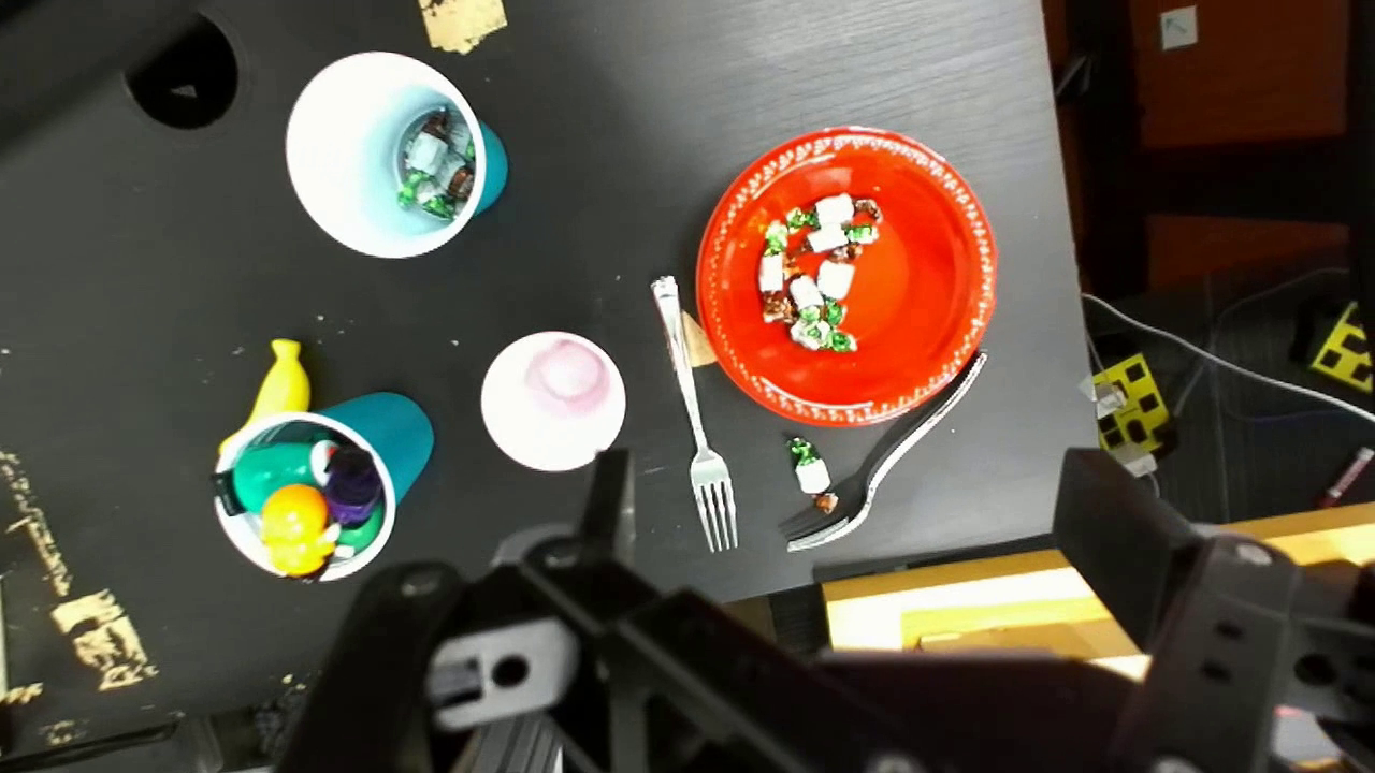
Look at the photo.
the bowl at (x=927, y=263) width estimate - 177 mm
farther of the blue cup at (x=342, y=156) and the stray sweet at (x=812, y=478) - The stray sweet
